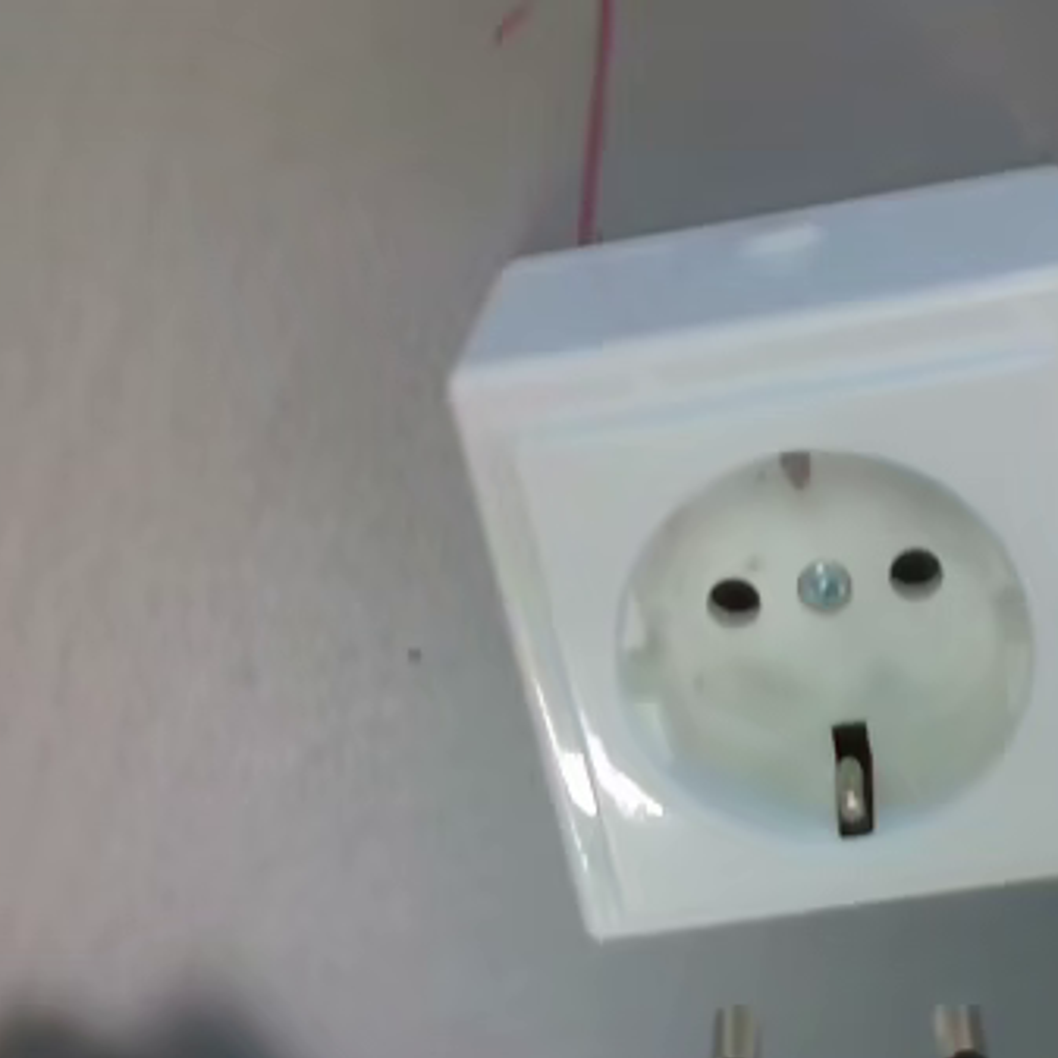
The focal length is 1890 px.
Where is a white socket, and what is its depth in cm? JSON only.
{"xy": [798, 456], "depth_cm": 17.5}
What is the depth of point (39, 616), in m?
0.236
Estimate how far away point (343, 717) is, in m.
0.241
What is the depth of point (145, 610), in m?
0.235
